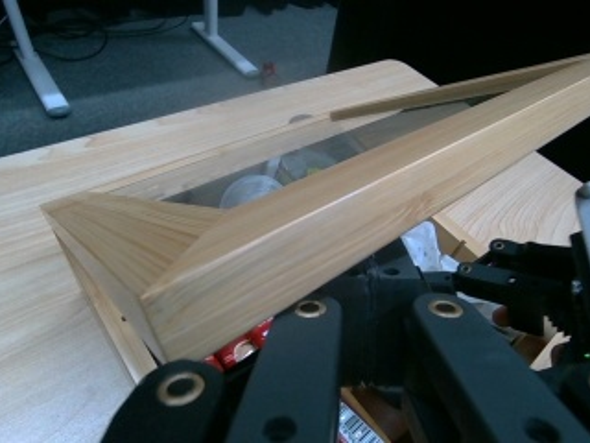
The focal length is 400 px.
Of the spot at pixel 30,143 and the spot at pixel 294,54, the one farther from the camera is the spot at pixel 294,54.
From where the picture was taken, the spot at pixel 131,72 is about 161.9 centimetres away.
Between the box lid at 365,205 and the spot at pixel 30,143, the distance is 148.2 centimetres.
Measured from the camera, the box lid at 365,205 is 8.0 centimetres away.
The range from the camera to the spot at pixel 275,251 is 7.0 centimetres.
